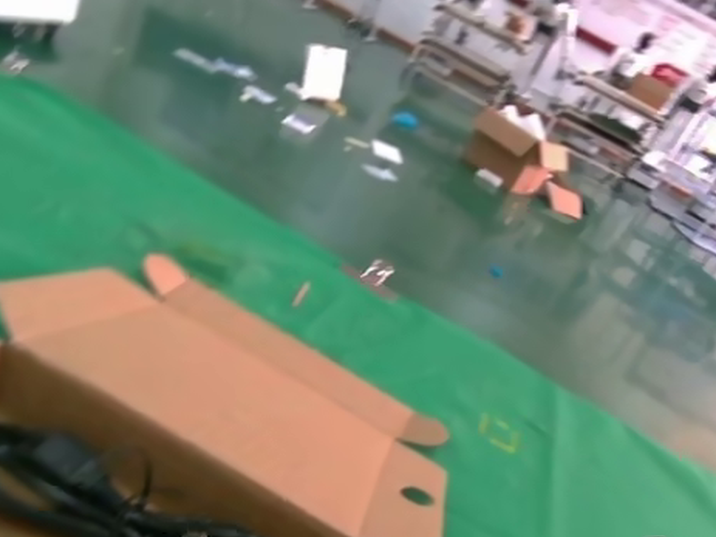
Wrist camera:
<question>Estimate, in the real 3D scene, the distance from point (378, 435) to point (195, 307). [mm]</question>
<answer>193</answer>
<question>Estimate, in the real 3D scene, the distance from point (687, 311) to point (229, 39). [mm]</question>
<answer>3870</answer>
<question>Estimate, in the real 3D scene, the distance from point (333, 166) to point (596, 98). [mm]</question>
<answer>4243</answer>
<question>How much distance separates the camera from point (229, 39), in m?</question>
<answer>4.661</answer>
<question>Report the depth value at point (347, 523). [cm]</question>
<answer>34.5</answer>
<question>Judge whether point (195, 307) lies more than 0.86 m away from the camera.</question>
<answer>No</answer>
